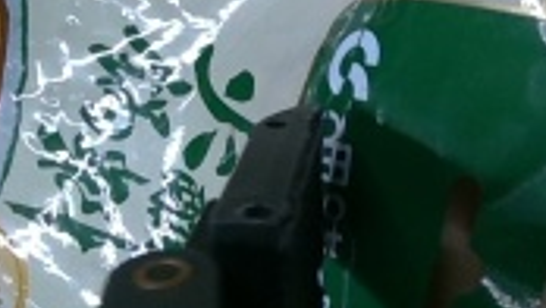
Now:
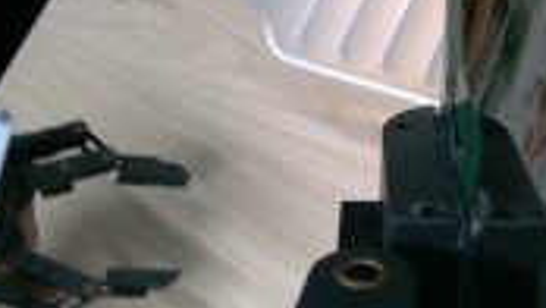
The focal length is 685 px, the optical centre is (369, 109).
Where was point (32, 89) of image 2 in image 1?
out of view
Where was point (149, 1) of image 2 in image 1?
out of view
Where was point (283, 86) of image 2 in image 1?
out of view
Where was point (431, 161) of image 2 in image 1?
on the gripper
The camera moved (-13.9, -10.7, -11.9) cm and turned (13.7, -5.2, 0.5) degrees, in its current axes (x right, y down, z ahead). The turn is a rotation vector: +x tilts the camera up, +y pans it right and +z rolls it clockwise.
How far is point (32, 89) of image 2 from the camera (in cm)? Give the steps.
In image 1: out of view, so can't triangulate
Depth: about 56.9 cm
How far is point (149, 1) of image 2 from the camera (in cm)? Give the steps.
In image 1: out of view, so can't triangulate
Depth: about 53.4 cm
